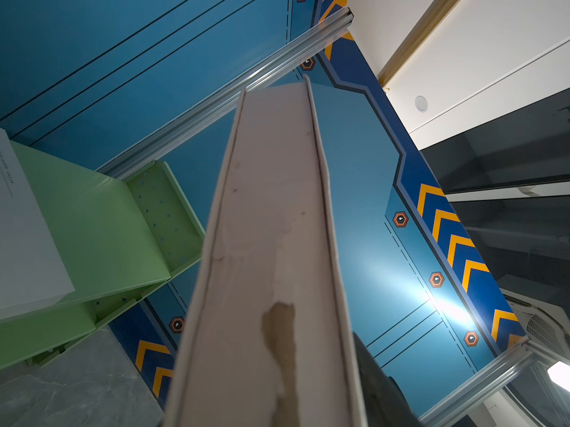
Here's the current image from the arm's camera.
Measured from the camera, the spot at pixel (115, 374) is 55.2 centimeters away.
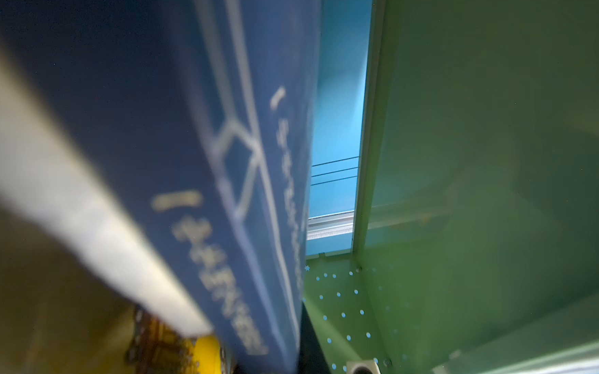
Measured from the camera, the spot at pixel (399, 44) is 17.2 centimeters away.
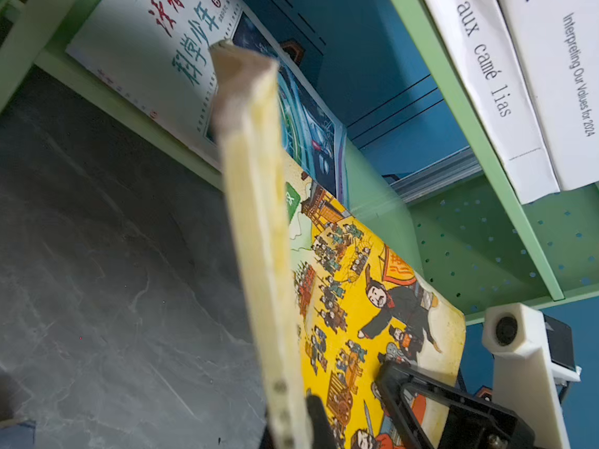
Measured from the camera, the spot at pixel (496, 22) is 15.7 centimeters away.
